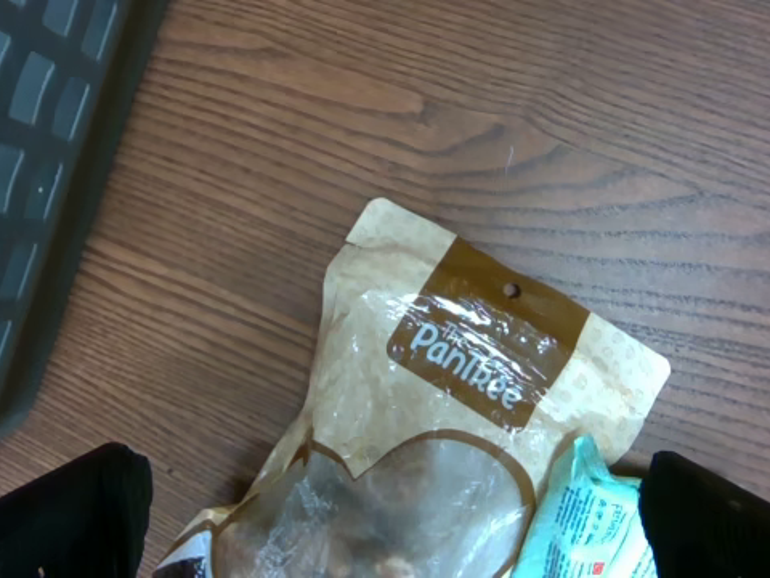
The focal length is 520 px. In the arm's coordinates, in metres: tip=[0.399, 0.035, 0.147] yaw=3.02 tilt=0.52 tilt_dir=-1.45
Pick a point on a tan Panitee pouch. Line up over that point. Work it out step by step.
Tan Panitee pouch: at (472, 370)
Spot straight below the gripper: (427, 382)
Offset right in the image ≈ 0.019 m
Offset up in the image ≈ 0.006 m
Image right, in the arm's axes = (cos(yaw), sin(yaw)) = (cos(3.02), sin(3.02)) = (-0.993, 0.121)
Image up, in the arm's axes = (-sin(yaw), cos(yaw)) = (-0.121, -0.993)
Move = offset right × image right + offset up × image up = 0.019 × (-0.993, 0.121) + 0.006 × (-0.121, -0.993) = (-0.020, -0.004) m
Goal = tip + move = (0.399, 0.035) + (-0.020, -0.004) = (0.379, 0.031) m
Distance to move = √((-0.020)² + (-0.004)²) = 0.02040 m
Lined up before the move (within 0.02 m)? 0.02040 ≥ 0.02, so no
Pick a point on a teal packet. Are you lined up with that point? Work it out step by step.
Teal packet: at (586, 540)
Spot straight below the gripper: (427, 382)
Offset right in the image ≈ 0.065 m
Offset up in the image ≈ -0.059 m
Image right, in the arm's axes = (cos(yaw), sin(yaw)) = (cos(3.02), sin(3.02)) = (-0.993, 0.121)
Image up, in the arm's axes = (-sin(yaw), cos(yaw)) = (-0.121, -0.993)
Move = offset right × image right + offset up × image up = 0.065 × (-0.993, 0.121) + (-0.059) × (-0.121, -0.993) = (-0.057, 0.066) m
Goal = tip + move = (0.399, 0.035) + (-0.057, 0.066) = (0.342, 0.101) m
Distance to move = √((-0.057)² + 0.066²) = 0.087 m
Lined up (within 0.02 m)? 0.087 ≥ 0.02, so no
